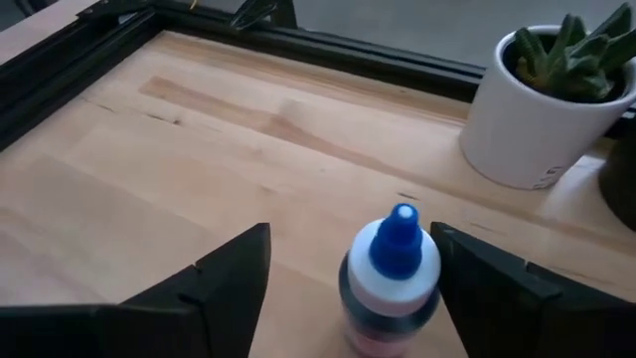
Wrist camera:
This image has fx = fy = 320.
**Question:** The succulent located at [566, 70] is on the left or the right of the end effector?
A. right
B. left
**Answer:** A.

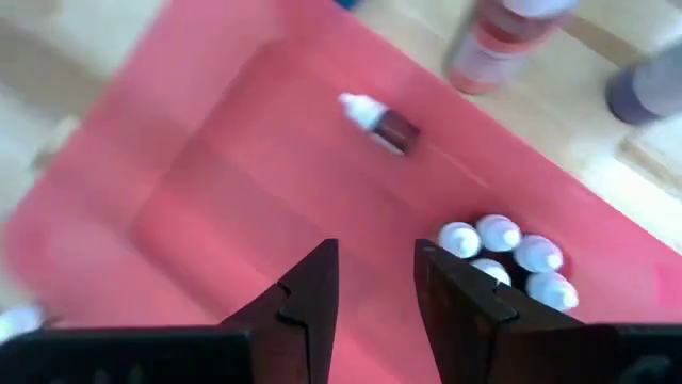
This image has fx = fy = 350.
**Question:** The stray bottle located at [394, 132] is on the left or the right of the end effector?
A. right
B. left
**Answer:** A.

